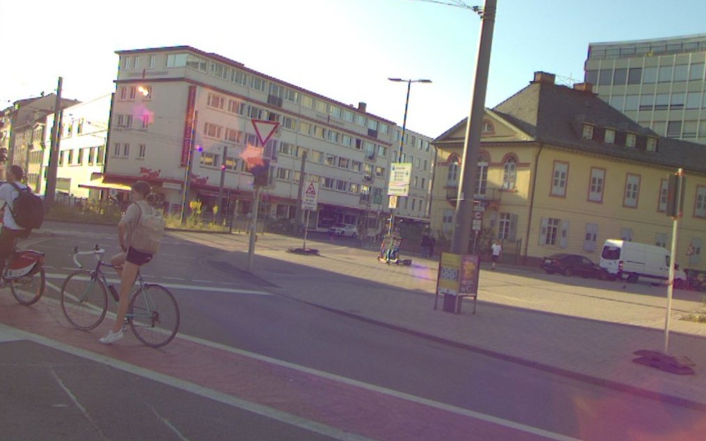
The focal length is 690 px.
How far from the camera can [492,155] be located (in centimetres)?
5417

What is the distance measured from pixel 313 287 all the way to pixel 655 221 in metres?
46.3

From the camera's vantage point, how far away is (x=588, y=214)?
53768mm

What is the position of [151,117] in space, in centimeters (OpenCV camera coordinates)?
(-1993, -981, 6639)

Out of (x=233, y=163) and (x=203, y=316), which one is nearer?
(x=203, y=316)

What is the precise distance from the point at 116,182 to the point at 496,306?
56305mm

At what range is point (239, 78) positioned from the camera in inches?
2793

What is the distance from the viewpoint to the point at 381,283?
22.1m

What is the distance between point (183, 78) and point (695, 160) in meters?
45.6

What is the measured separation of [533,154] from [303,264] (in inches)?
1228

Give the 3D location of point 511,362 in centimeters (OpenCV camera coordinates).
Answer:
(233, 203, 1036)

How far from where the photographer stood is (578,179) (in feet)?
175

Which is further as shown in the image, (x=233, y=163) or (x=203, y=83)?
(x=233, y=163)

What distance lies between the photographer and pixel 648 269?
45102 millimetres

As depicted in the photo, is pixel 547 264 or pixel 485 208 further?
pixel 485 208

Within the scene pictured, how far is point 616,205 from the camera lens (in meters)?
54.8

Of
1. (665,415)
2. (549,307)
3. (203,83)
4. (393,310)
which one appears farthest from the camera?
(203,83)

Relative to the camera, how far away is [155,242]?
7257 millimetres

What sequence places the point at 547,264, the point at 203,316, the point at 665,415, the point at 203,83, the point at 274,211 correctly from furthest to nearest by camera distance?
the point at 274,211, the point at 203,83, the point at 547,264, the point at 203,316, the point at 665,415

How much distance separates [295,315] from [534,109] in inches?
1853

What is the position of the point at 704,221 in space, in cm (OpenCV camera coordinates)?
(2871, 12, 5844)

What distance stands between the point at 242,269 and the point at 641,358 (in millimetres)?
12137

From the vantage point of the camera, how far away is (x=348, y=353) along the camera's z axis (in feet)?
29.7
